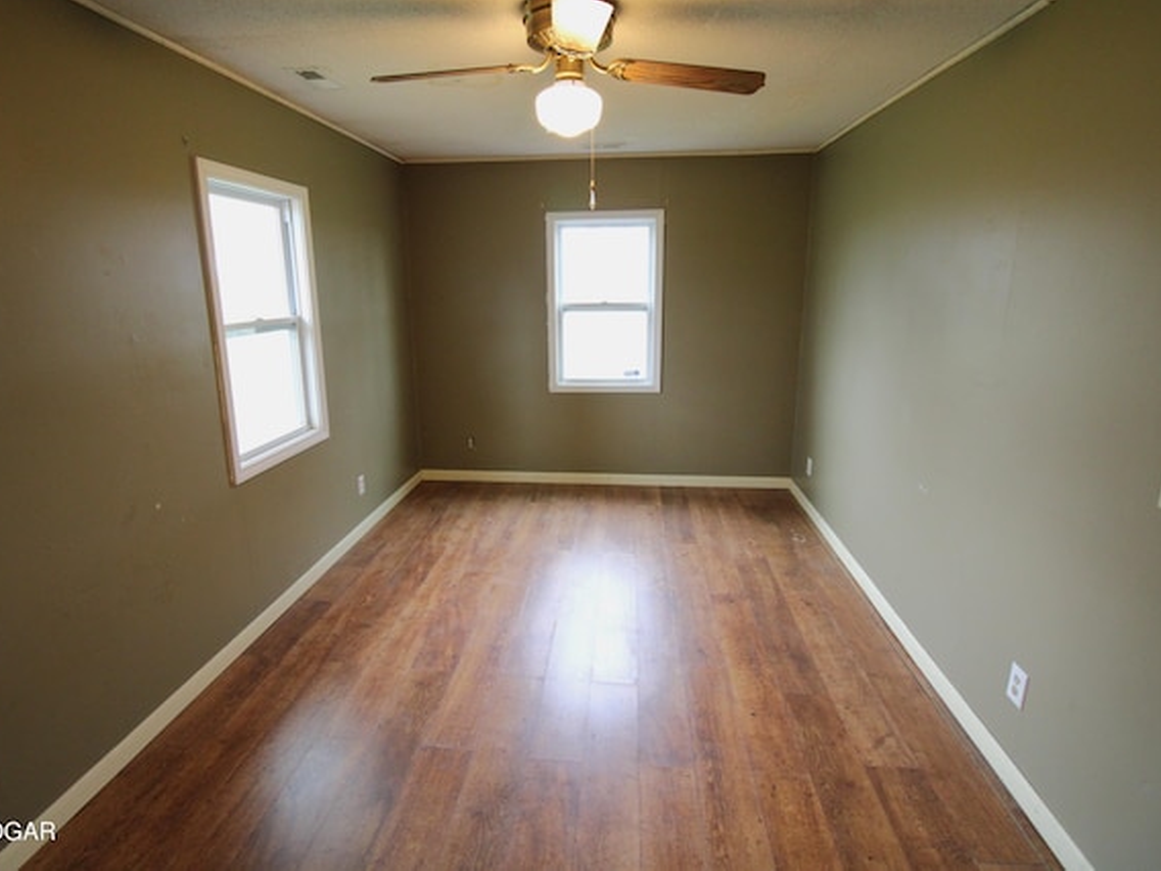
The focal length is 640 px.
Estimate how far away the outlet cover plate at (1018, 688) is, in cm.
205.5
